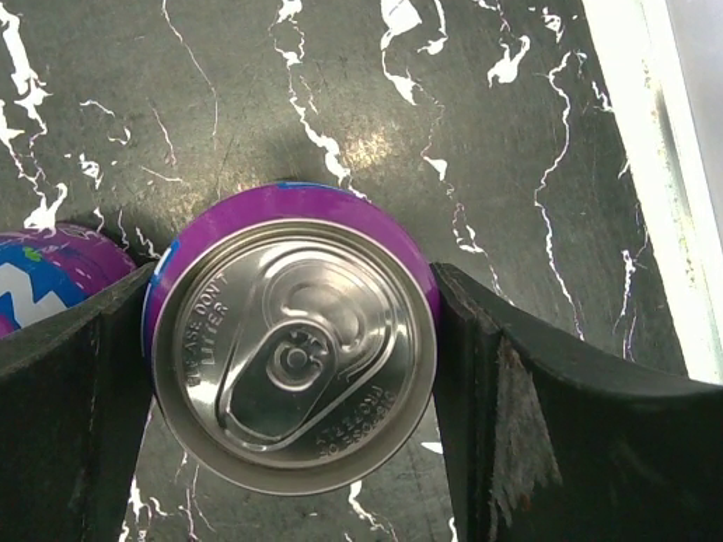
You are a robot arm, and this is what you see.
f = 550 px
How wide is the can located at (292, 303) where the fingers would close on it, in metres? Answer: 0.059 metres
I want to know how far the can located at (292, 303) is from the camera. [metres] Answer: 0.108 metres
